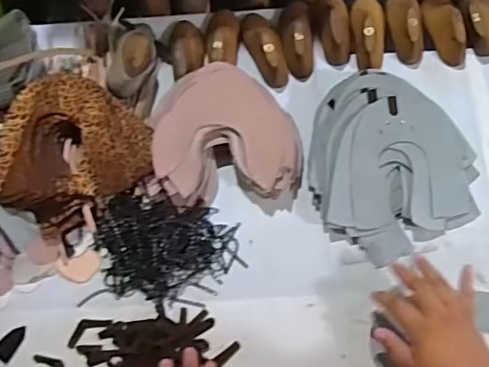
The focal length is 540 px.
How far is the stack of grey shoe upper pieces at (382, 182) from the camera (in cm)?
70.7
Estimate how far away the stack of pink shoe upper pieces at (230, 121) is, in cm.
72.6
